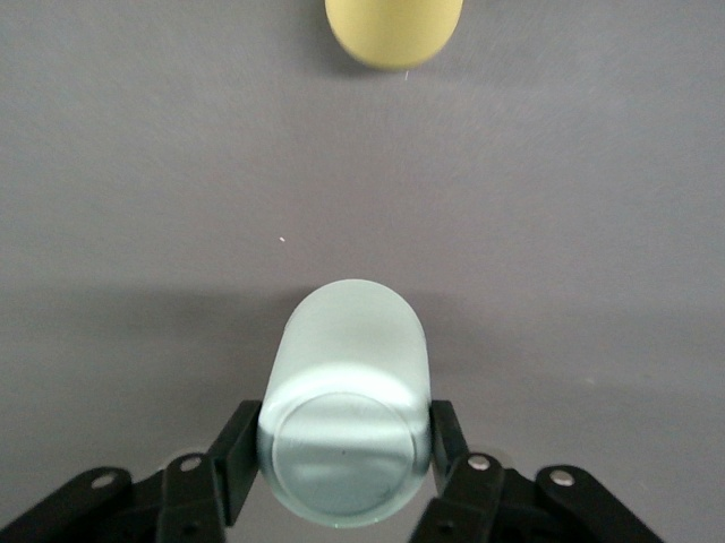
Is the yellow cup seen at (393, 29) nearer the camera than the surface at (462, 182), or is it the reverse?
=> the yellow cup seen at (393, 29)
How far does the camera sit from the surface at (315, 350)?
=> approximately 5.8 inches
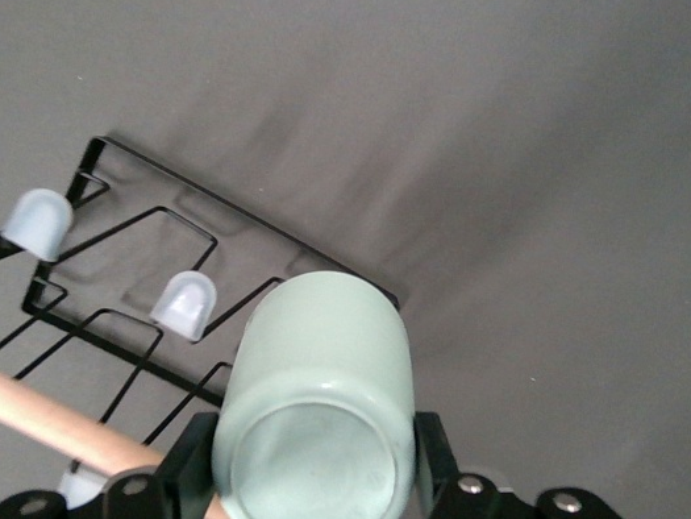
Is the surface at (689, 356) nearer the camera than the pale peg seen at (186, 303), or is it the reverse?
=> the pale peg seen at (186, 303)
How far does the camera sit from the surface at (219, 9)?
=> approximately 12.3 inches
